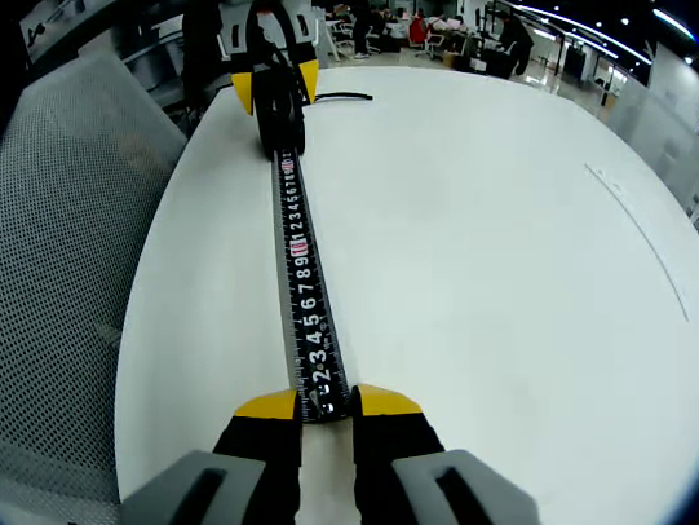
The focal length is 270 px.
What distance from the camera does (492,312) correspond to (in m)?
0.153

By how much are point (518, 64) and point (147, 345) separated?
215.10 inches

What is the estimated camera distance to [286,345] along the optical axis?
0.140m

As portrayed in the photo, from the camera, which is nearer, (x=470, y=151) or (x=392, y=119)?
(x=470, y=151)

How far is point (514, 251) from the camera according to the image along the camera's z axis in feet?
0.598

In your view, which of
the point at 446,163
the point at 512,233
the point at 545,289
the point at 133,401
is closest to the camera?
the point at 133,401

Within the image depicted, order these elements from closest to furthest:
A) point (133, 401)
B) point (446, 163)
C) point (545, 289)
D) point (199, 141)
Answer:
point (133, 401), point (545, 289), point (446, 163), point (199, 141)

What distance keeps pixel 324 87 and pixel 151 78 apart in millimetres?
1156

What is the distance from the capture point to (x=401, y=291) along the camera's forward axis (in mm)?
163

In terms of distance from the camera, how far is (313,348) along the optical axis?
4.98 inches

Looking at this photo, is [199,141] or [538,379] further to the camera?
[199,141]

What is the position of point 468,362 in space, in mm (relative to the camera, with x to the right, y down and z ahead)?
(67, 55, 134)

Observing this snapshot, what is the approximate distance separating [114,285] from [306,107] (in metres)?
0.331

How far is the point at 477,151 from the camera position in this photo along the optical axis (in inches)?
10.70

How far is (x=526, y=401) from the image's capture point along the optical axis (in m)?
0.117

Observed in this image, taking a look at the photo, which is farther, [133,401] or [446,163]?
[446,163]

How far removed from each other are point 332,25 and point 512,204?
4.988 meters

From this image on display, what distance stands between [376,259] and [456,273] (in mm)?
54

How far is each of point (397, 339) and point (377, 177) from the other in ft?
0.479

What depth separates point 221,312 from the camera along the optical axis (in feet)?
0.499

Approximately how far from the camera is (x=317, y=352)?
12.5cm

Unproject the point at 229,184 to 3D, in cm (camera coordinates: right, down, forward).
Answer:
(-11.2, -7.4, 23.2)

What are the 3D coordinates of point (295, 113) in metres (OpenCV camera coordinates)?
(-0.049, -0.140, 0.225)
